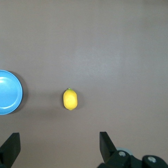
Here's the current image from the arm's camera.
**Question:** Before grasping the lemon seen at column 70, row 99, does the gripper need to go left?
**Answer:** Nope.

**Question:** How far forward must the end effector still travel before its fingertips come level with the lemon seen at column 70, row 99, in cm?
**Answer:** Roughly 38 cm.

